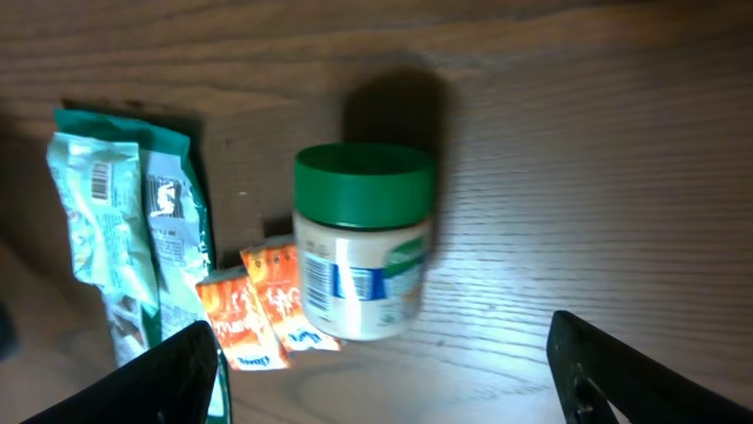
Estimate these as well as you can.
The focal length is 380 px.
What is the longest dimension of the jar?
It's 9.3 centimetres long.
Let's figure out how wide the jar is.
I'd say 6.1 centimetres.
Looking at this photo, is the packet located at [271, 260] or the jar farther from where the picture was taken?
The packet, it's more distant.
